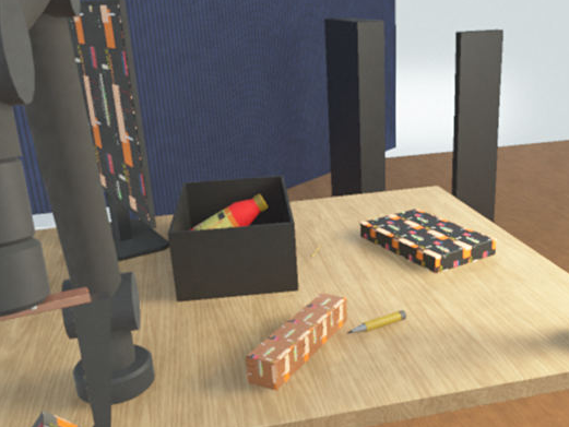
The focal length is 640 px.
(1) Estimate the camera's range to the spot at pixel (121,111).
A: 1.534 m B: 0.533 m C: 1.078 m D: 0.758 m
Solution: C
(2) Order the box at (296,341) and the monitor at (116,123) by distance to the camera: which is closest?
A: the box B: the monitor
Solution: A
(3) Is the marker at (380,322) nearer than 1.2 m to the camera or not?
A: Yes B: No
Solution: A
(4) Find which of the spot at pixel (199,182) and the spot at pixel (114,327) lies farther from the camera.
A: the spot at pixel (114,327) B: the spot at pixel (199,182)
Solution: B
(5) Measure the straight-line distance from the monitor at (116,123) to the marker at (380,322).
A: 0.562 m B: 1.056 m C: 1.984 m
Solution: A
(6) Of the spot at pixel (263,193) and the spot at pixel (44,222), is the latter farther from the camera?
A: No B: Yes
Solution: B
